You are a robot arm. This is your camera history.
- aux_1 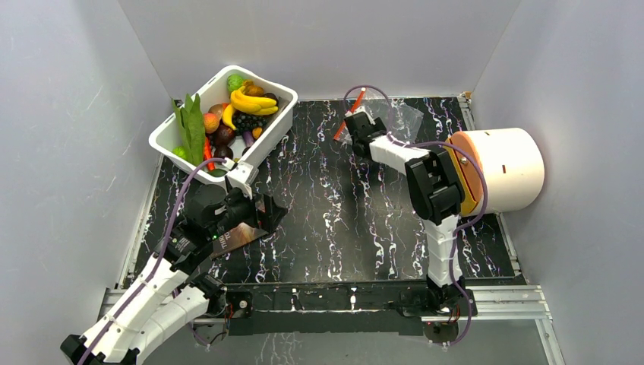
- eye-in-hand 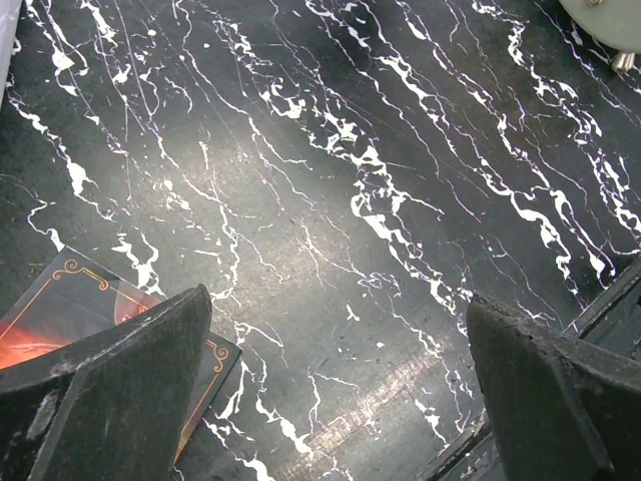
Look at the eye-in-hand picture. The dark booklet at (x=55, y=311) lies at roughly 30.0 cm from the camera.
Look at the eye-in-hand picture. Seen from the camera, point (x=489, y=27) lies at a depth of 50.0 cm.
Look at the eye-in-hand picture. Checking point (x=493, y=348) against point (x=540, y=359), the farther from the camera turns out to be point (x=493, y=348).
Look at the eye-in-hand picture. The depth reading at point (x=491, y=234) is 41.1 cm.
